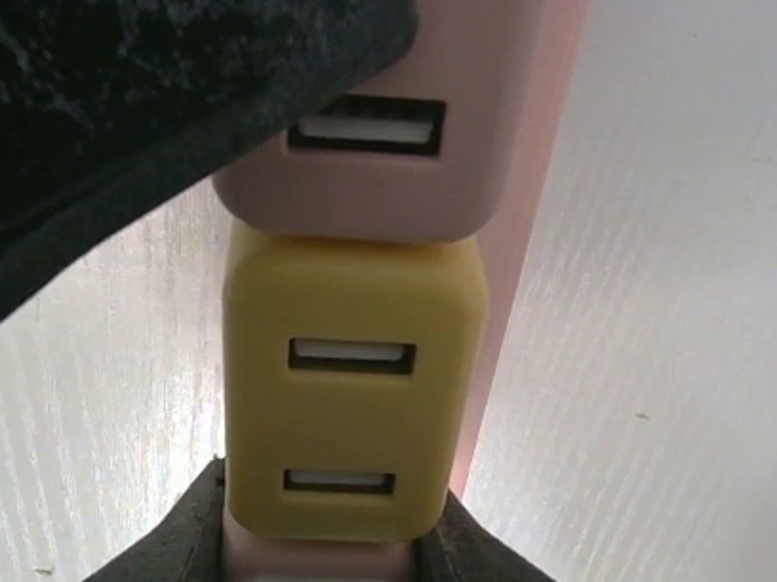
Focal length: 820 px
Quick check: width of the yellow plug near (353, 314)?
1.0 inches
What's the distance from my viewpoint to the yellow plug near (353, 314)?
3.1 inches
